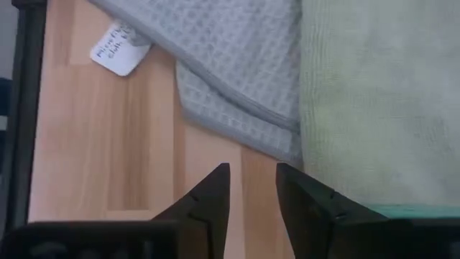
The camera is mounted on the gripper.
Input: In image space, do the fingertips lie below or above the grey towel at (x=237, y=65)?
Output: Below.
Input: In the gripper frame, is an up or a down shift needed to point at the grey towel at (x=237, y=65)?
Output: Up.
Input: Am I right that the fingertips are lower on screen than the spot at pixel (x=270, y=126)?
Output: Yes.
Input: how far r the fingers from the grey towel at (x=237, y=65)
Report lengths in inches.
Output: 3.0 in.
